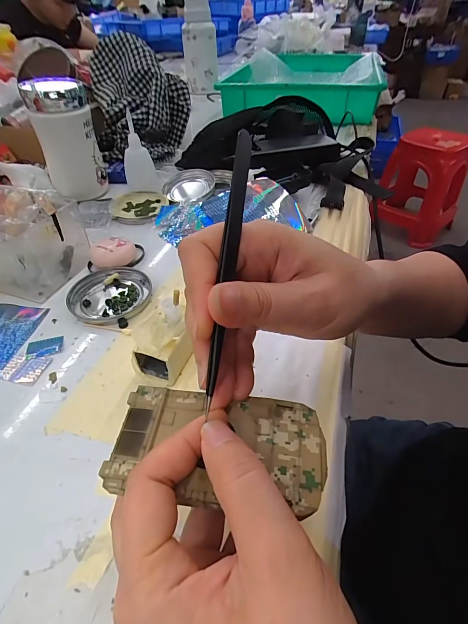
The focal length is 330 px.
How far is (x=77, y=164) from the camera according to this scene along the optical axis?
46.2 cm

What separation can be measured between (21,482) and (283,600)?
18.9 centimetres

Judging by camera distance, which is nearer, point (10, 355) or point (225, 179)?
point (10, 355)

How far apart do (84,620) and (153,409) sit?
107mm

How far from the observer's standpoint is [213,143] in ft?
1.832

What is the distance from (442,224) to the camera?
1.781 m

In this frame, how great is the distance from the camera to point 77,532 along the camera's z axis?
190 millimetres

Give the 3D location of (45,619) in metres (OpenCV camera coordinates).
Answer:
(-0.093, 0.151, 0.164)

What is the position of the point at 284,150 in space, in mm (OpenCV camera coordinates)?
(78, -248, 515)

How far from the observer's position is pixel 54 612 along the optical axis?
0.165 m

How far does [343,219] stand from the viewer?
0.431 metres

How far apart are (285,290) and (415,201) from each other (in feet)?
7.595

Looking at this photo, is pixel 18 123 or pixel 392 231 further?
pixel 392 231

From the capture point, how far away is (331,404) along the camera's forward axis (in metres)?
0.244

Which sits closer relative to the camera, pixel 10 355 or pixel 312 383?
pixel 312 383

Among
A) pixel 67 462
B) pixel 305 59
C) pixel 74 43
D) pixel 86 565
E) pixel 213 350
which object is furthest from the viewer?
pixel 74 43

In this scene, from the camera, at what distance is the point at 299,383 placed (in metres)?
0.253

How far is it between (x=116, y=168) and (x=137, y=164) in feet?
0.205

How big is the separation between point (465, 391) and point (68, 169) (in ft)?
2.154

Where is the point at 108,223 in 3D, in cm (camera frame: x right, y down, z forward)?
(-16.4, -11.5, 43.4)

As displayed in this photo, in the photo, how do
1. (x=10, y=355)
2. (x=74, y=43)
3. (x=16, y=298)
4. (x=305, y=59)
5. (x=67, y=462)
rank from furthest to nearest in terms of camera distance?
(x=74, y=43), (x=305, y=59), (x=16, y=298), (x=10, y=355), (x=67, y=462)

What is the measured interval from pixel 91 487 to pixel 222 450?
12.5 centimetres

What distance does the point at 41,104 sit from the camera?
15.96 inches
